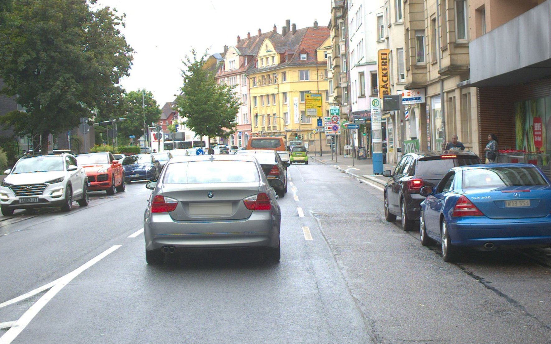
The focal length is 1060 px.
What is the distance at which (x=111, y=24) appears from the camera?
60.0m

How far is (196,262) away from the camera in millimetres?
13915

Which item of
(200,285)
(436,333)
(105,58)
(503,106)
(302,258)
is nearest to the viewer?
(436,333)

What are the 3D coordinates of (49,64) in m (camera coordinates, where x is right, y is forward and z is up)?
(-12.04, 56.48, 5.66)

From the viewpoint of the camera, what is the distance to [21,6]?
55.2 meters

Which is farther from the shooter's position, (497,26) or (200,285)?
(497,26)

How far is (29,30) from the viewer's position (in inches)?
2316

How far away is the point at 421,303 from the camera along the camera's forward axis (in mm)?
10410

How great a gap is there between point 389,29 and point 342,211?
46.3m

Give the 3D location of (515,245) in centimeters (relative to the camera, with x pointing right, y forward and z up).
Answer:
(303, 1346, -93)

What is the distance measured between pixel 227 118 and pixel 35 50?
11.1 metres

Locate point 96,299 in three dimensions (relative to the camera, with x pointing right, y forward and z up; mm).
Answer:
(-1814, 10782, -1290)

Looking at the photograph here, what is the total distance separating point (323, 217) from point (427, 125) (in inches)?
1257

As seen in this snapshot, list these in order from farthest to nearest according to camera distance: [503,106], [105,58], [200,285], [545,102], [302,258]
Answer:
[105,58], [503,106], [545,102], [302,258], [200,285]

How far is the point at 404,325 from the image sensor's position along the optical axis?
29.9 feet

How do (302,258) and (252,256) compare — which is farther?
(302,258)

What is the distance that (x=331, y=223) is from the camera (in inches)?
806

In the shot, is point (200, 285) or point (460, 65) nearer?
point (200, 285)

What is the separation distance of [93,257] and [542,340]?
8013 millimetres

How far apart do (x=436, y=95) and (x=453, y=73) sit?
10.1m

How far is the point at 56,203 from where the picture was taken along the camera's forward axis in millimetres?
28461

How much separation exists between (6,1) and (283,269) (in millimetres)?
43972

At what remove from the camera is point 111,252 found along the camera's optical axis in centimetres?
1544
